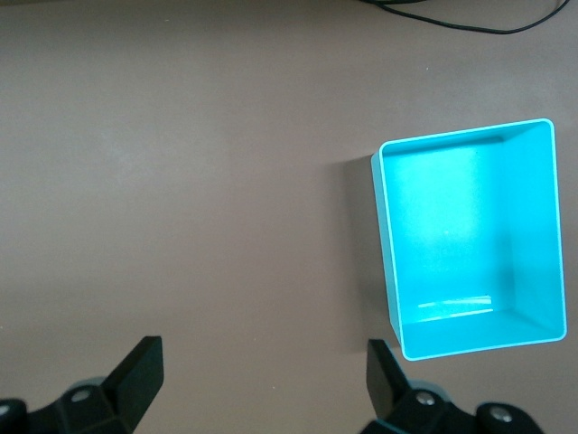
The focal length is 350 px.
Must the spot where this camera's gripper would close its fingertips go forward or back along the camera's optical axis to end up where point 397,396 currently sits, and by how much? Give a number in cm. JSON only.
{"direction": "back", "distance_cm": 5.2}

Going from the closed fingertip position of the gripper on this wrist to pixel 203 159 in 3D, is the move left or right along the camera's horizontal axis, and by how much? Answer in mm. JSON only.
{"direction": "left", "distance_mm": 136}

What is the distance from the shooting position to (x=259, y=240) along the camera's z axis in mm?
599

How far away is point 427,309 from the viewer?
0.608m

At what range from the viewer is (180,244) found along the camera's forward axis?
602 mm

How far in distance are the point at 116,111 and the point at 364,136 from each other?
416 millimetres

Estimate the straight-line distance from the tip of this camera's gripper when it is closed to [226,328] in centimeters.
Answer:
48.4

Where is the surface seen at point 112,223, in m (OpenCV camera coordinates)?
(-0.308, 0.009, 0.599)

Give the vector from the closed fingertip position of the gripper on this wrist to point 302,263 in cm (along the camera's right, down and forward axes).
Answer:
(3.1, 1.8, 43.9)

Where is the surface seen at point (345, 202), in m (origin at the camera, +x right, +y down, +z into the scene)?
(0.091, -0.026, 0.591)

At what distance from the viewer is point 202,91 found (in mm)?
574

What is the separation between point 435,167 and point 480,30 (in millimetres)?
229

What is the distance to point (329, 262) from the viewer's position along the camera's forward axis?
60.3 centimetres

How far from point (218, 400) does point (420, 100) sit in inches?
24.81

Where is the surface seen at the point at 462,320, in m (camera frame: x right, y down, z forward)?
(0.294, 0.175, 0.595)

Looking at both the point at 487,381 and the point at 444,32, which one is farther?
the point at 487,381

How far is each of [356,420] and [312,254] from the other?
1.049ft

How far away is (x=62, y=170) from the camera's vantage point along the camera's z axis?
59.1cm

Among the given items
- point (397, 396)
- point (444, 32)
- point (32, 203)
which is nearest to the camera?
point (397, 396)

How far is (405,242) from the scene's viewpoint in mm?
596

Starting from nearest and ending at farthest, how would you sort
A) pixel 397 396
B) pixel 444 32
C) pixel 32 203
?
1. pixel 397 396
2. pixel 444 32
3. pixel 32 203

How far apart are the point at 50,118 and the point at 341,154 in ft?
1.618

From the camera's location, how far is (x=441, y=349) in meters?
0.517

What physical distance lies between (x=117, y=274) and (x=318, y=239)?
1.167ft

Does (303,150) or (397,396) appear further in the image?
(303,150)

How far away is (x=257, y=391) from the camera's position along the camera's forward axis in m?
0.629
